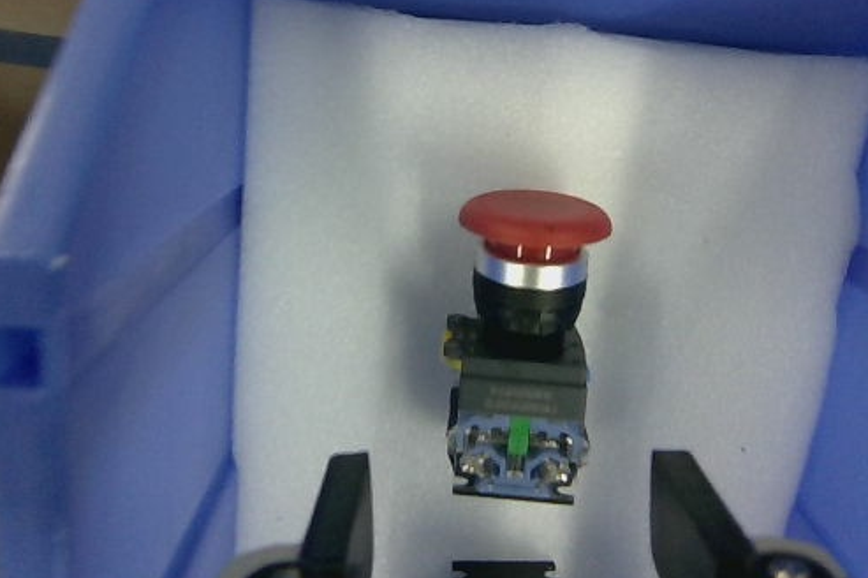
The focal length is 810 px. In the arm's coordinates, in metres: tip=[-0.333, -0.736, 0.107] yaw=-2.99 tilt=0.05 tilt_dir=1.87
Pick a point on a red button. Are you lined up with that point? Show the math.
Red button: pixel (529, 226)
Where the gripper would land: (496, 413)
Offset right in the picture ≈ 0.008 m
Offset up in the picture ≈ 0.046 m
Picture right, in the arm's axes = (cos(yaw), sin(yaw)) = (cos(-2.99), sin(-2.99)) = (-0.989, -0.151)
Picture up, in the arm's axes = (-sin(yaw), cos(yaw)) = (0.151, -0.989)
Move = offset right · picture right + offset up · picture up = 0.008 · (-0.989, -0.151) + 0.046 · (0.151, -0.989) = (-0.001, -0.047) m
New position = tip + move = (-0.333, -0.736) + (-0.001, -0.047) = (-0.334, -0.783) m
Distance to move = √((-0.001)² + (-0.047)²) = 0.047 m
Lined up (within 0.02 m)? 0.047 ≥ 0.02, so no
